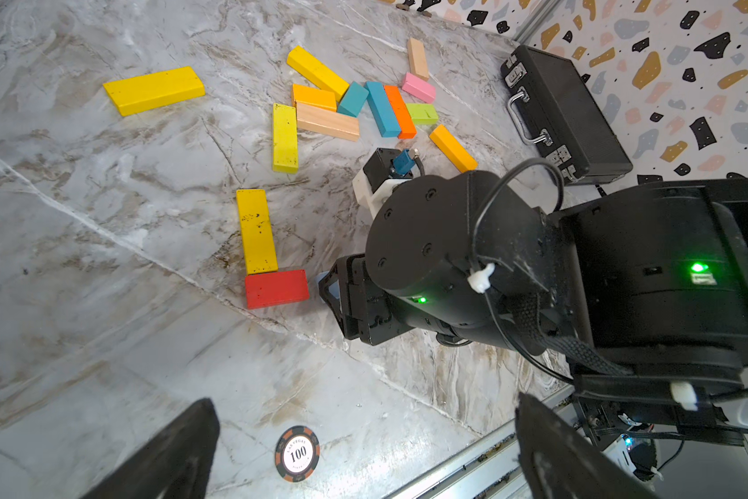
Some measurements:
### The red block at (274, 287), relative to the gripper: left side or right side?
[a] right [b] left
b

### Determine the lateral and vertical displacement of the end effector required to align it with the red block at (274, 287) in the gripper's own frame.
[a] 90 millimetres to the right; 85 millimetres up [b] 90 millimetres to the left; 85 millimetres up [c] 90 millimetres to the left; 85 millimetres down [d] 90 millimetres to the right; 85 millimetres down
c

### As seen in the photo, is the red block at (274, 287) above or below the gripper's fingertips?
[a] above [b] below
a

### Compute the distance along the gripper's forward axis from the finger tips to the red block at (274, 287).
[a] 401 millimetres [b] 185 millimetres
b

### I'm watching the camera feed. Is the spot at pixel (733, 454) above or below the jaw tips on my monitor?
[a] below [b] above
a

